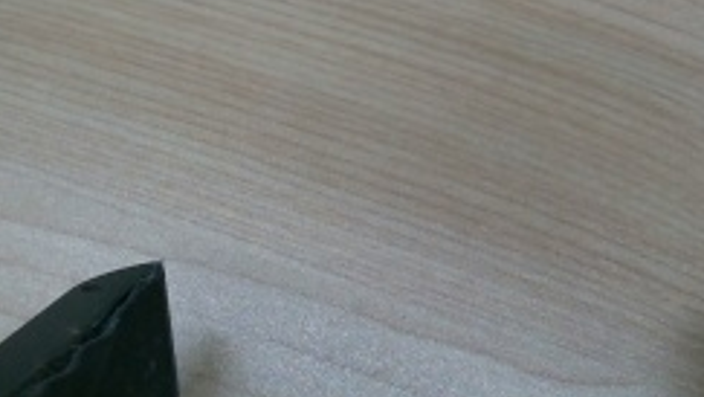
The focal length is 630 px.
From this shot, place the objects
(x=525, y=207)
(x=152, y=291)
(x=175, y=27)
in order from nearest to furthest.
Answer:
(x=152, y=291), (x=525, y=207), (x=175, y=27)

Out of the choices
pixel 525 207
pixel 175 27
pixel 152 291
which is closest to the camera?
pixel 152 291

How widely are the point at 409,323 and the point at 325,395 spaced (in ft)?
0.058

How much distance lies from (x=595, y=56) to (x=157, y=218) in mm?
90

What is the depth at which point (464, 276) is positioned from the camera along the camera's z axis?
0.341 ft

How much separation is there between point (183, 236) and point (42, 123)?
0.130ft

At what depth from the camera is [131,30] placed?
13.7 centimetres

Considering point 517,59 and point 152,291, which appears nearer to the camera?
point 152,291

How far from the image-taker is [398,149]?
117mm

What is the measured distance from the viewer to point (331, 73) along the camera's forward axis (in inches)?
5.02

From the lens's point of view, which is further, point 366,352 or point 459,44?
point 459,44

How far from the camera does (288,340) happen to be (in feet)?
0.330

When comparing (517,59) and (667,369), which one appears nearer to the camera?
(667,369)

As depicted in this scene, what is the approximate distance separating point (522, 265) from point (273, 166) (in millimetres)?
48

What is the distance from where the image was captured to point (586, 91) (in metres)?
0.121

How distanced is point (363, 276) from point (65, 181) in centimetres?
5.8

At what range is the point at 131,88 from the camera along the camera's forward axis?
12.9 centimetres

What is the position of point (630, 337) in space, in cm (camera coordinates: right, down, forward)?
(4.5, 2.2, 9.6)

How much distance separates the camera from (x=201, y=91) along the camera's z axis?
12.8cm

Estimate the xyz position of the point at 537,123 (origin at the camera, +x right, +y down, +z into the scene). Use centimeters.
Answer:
(3.5, -1.4, 11.8)

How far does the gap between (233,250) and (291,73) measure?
39 mm

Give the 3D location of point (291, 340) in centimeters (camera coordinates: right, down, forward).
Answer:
(-1.0, 2.3, 10.1)

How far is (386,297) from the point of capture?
103 millimetres
